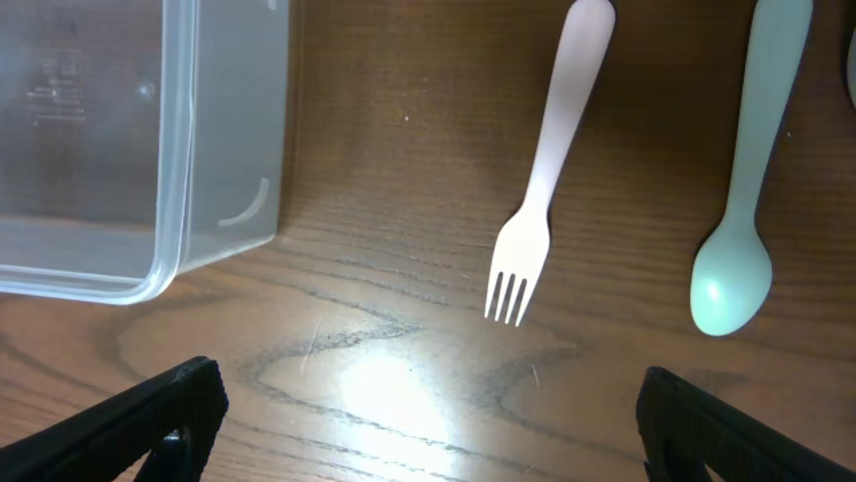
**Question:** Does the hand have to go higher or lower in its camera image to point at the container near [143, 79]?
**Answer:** Up

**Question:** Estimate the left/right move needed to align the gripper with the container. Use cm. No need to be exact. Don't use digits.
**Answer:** Left sixteen centimetres

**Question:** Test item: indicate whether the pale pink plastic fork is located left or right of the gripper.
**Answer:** Right

